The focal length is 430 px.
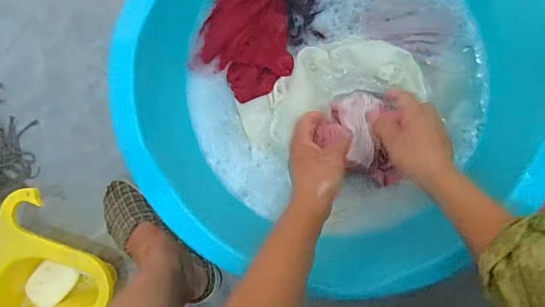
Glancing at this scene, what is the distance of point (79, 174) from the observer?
2.293ft

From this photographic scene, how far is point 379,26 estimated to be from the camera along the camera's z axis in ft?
1.80

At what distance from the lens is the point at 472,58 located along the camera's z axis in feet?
1.75

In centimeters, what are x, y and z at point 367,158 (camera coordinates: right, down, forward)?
(12.1, 0.6, 54.2)

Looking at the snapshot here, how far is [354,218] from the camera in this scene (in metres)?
0.55

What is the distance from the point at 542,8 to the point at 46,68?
69.1 centimetres

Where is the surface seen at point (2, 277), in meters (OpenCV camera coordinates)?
(-0.395, 0.181, 0.646)

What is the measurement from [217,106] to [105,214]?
0.26 metres

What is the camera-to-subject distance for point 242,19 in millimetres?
571

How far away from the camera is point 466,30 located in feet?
1.74

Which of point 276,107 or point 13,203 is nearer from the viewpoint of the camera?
point 276,107

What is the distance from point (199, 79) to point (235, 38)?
2.98 inches

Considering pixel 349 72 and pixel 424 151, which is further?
pixel 349 72

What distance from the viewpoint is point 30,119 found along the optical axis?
720 mm

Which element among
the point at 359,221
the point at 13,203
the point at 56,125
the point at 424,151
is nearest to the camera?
the point at 424,151

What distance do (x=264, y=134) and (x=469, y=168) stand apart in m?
0.27

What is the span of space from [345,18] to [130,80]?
28.2 centimetres

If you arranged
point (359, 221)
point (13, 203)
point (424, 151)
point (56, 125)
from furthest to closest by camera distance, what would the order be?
point (56, 125), point (13, 203), point (359, 221), point (424, 151)

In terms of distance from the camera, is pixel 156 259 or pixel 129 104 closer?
pixel 129 104

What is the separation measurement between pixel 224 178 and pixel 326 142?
0.15m

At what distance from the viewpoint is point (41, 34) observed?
0.69 m

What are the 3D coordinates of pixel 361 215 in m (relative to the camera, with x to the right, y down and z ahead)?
(0.114, 0.079, 0.550)

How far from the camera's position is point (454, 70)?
1.775ft
